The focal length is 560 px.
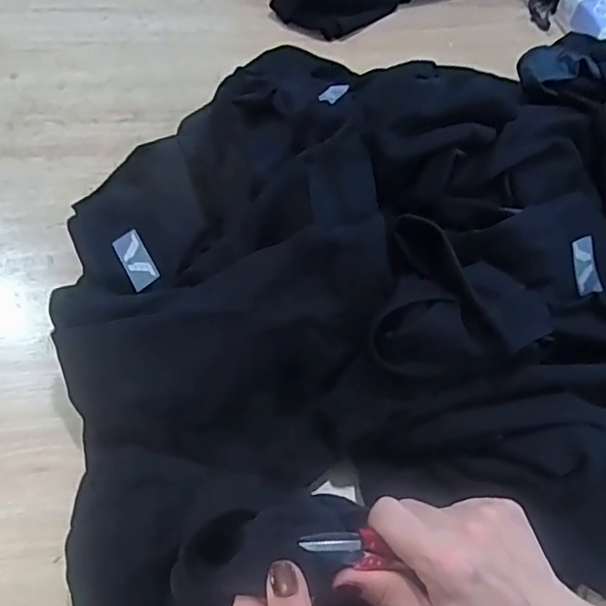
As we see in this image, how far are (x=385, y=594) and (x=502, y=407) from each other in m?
0.222

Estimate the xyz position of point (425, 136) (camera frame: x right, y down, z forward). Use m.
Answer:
(0.109, -0.146, 0.497)

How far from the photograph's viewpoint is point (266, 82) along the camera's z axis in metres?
0.550

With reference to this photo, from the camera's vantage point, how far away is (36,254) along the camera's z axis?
663 millimetres

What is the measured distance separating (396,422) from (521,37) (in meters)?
0.730

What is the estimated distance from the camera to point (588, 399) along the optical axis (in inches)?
17.94

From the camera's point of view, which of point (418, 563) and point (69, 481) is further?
point (69, 481)

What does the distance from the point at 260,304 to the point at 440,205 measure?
0.188m

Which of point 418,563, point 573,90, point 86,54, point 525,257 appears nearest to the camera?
point 418,563

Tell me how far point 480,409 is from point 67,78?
28.74 inches

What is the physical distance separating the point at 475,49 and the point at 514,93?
329 millimetres

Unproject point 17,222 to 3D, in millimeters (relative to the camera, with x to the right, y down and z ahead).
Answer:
(-343, -96, 691)

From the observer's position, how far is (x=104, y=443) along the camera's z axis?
0.502m

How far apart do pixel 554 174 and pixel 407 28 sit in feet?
1.708

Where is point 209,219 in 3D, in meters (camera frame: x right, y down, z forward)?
(-0.084, -0.075, 0.516)

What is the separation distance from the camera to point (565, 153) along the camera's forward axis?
1.743 ft

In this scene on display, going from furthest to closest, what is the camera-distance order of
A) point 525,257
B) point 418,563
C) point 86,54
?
point 86,54
point 525,257
point 418,563

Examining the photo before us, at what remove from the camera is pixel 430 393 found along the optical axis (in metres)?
0.458

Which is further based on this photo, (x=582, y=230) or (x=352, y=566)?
(x=582, y=230)

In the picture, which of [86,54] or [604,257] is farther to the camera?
[86,54]

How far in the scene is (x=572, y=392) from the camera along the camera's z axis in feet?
1.498

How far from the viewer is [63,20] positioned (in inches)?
35.38

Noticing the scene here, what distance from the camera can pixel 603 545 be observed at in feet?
1.464
